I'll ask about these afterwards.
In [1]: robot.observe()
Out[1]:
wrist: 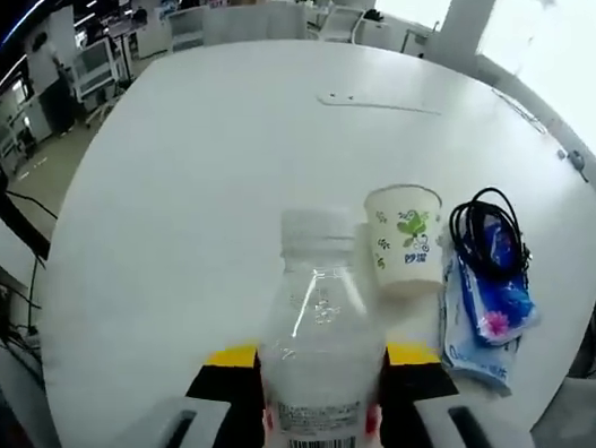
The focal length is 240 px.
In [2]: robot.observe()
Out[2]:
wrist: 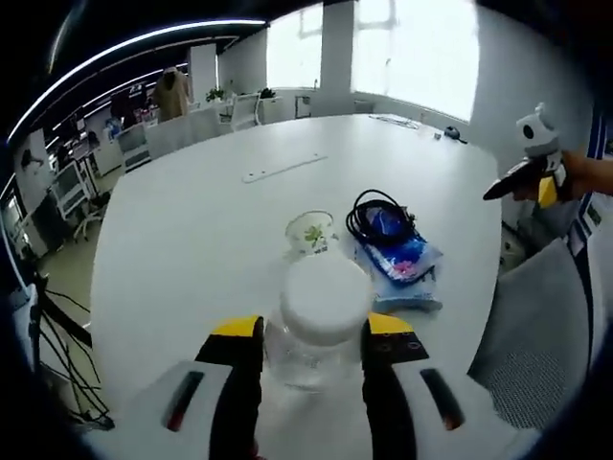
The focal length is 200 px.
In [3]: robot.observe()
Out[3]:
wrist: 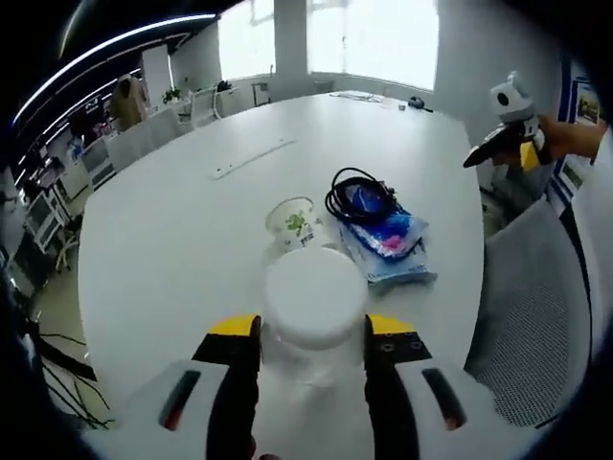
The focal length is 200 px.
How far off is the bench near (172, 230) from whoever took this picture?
12.3 inches
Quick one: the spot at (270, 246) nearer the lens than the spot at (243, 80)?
yes
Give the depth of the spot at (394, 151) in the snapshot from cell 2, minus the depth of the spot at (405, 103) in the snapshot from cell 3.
-26.9 inches
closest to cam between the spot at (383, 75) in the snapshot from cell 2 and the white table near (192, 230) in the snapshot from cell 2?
the white table near (192, 230) in the snapshot from cell 2
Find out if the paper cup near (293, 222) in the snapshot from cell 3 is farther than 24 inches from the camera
no
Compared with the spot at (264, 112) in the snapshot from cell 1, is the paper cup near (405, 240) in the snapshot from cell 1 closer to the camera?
yes
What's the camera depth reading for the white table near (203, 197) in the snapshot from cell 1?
9.5 inches
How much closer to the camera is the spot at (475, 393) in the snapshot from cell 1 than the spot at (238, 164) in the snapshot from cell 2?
17.4 inches
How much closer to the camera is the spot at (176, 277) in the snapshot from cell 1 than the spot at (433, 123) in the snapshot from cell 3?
30.3 inches
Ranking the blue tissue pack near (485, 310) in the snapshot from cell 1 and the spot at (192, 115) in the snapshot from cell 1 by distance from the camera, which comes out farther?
the spot at (192, 115) in the snapshot from cell 1
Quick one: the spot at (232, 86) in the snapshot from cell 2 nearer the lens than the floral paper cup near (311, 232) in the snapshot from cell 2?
no
